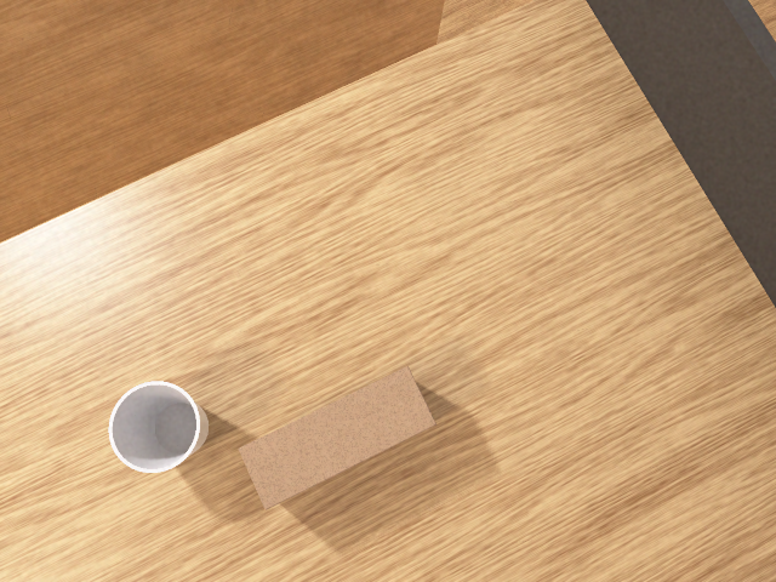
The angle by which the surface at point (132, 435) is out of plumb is 7 deg.
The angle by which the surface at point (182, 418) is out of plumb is 90 deg.
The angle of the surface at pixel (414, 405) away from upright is 90 deg.
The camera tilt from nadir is 12 deg.
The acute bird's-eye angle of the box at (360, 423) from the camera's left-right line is 26 deg.
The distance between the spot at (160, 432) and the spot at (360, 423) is 211 mm.
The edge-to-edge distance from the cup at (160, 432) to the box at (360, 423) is 35 mm.
